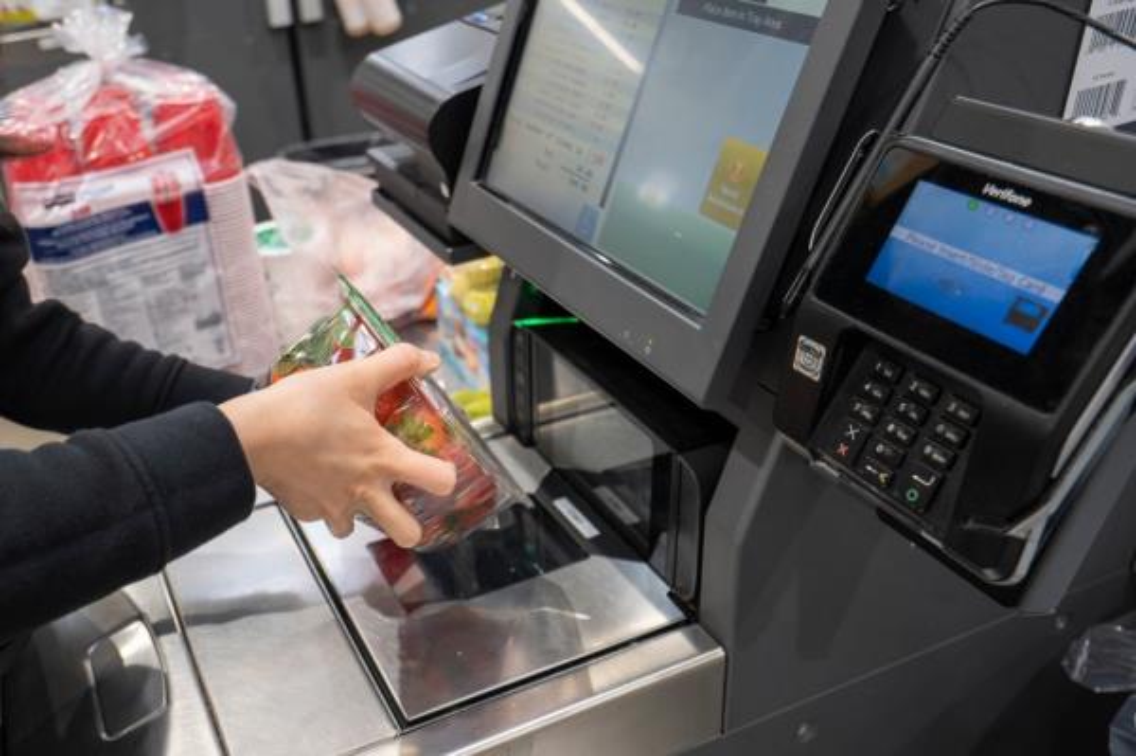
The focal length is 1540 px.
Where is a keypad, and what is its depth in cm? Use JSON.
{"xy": [900, 431], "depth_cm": 70.0}
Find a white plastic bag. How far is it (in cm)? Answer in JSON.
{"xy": [337, 247], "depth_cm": 174.9}
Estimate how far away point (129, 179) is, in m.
1.544
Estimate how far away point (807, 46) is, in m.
0.750
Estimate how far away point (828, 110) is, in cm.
73.2
